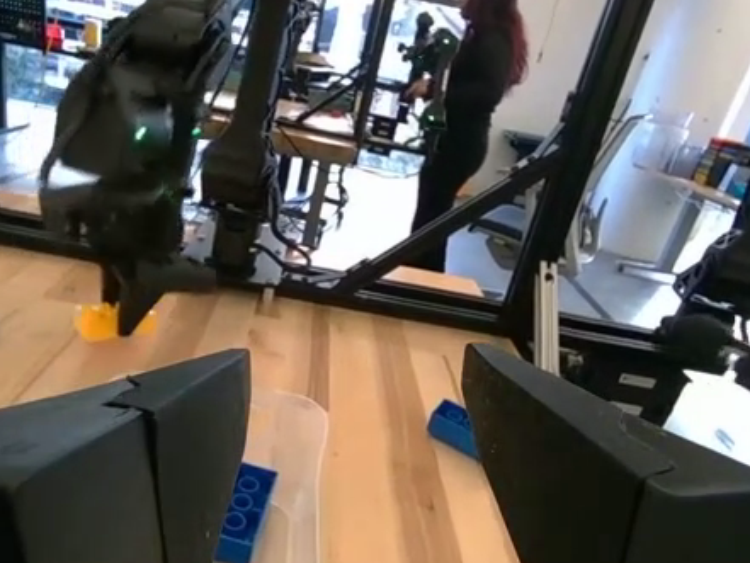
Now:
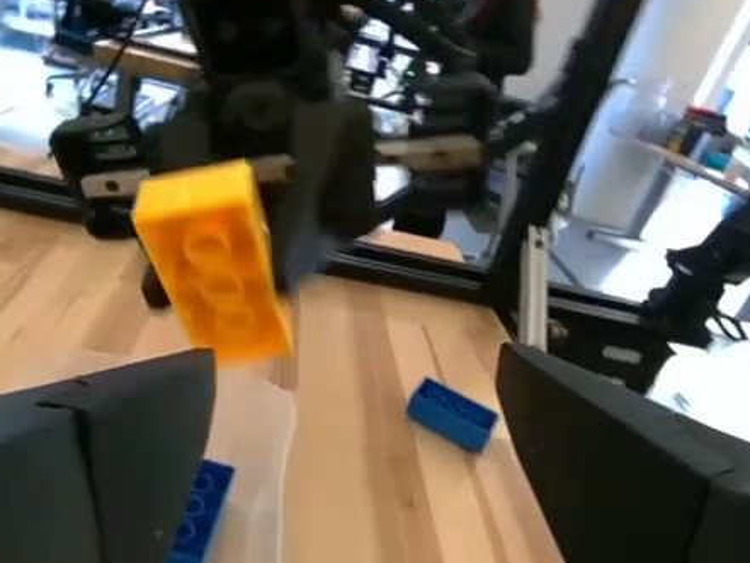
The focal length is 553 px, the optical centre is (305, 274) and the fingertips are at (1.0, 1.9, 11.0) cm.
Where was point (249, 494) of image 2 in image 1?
[289, 494]
